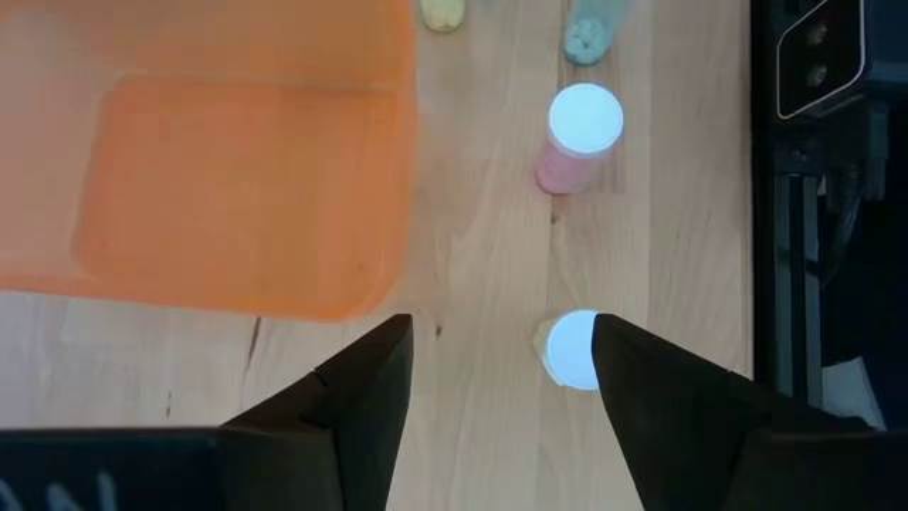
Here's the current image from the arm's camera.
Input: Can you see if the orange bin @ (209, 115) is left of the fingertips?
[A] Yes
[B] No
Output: A
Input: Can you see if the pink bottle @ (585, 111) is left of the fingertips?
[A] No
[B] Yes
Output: A
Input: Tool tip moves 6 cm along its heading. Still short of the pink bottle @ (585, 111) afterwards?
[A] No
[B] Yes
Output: B
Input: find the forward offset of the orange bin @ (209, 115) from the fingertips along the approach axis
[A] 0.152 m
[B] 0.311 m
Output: A
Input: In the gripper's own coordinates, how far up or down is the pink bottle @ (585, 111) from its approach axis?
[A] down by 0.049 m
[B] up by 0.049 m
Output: B
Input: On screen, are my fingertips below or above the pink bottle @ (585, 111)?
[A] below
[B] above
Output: A
